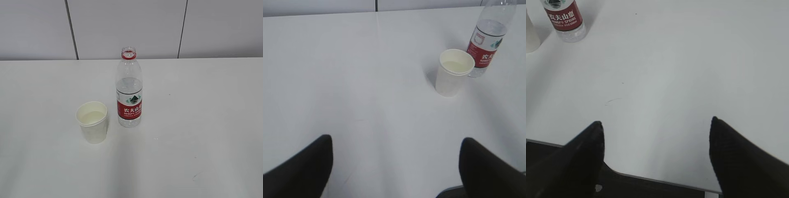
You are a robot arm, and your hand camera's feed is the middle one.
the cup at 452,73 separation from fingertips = 313mm
